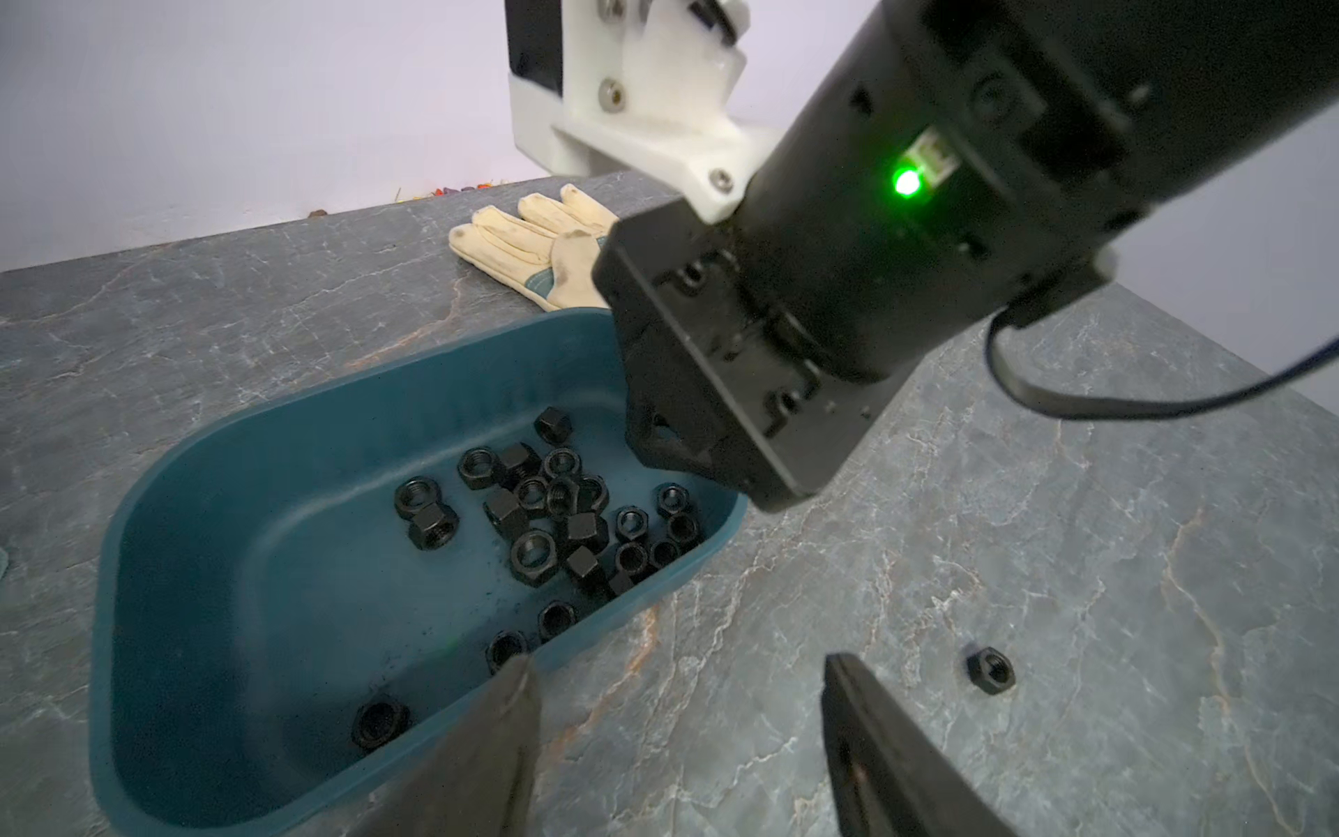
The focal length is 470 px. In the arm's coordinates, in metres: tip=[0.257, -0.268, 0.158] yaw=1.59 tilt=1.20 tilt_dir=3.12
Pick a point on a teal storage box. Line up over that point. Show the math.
Teal storage box: at (276, 608)
Spot straight below the gripper: (637, 775)
Offset right in the image ≈ -0.175 m
Offset up in the image ≈ 0.058 m
Image right, in the arm's axes = (cos(yaw), sin(yaw)) = (cos(1.59), sin(1.59)) = (-0.019, 1.000)
Image up, in the arm's axes = (-sin(yaw), cos(yaw)) = (-1.000, -0.019)
Move = offset right × image right + offset up × image up = -0.175 × (-0.019, 1.000) + 0.058 × (-1.000, -0.019) = (-0.055, -0.176) m
Target = tip + move = (0.257, -0.268) + (-0.055, -0.176) = (0.202, -0.444) m
Length of the move = √((-0.055)² + (-0.176)²) = 0.184 m
Lined up before the move (within 0.02 m)? 0.184 ≥ 0.02, so no
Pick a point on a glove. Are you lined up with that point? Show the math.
Glove: at (537, 251)
Spot straight below the gripper: (637, 775)
Offset right in the image ≈ -0.105 m
Offset up in the image ≈ 0.339 m
Image right, in the arm's axes = (cos(yaw), sin(yaw)) = (cos(1.59), sin(1.59)) = (-0.019, 1.000)
Image up, in the arm's axes = (-sin(yaw), cos(yaw)) = (-1.000, -0.019)
Move = offset right × image right + offset up × image up = -0.105 × (-0.019, 1.000) + 0.339 × (-1.000, -0.019) = (-0.337, -0.111) m
Target = tip + move = (0.257, -0.268) + (-0.337, -0.111) = (-0.080, -0.379) m
Length of the move = √((-0.337)² + (-0.111)²) = 0.355 m
Lined up (within 0.02 m)? 0.355 ≥ 0.02, so no
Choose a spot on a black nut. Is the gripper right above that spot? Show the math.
Black nut: at (987, 664)
Spot straight below the gripper: (637, 775)
Offset right in the image ≈ 0.180 m
Offset up in the image ≈ 0.046 m
Image right, in the arm's axes = (cos(yaw), sin(yaw)) = (cos(1.59), sin(1.59)) = (-0.019, 1.000)
Image up, in the arm's axes = (-sin(yaw), cos(yaw)) = (-1.000, -0.019)
Move = offset right × image right + offset up × image up = 0.180 × (-0.019, 1.000) + 0.046 × (-1.000, -0.019) = (-0.049, 0.179) m
Target = tip + move = (0.257, -0.268) + (-0.049, 0.179) = (0.208, -0.089) m
Length of the move = √((-0.049)² + 0.179²) = 0.186 m
Lined up (within 0.02 m)? 0.186 ≥ 0.02, so no
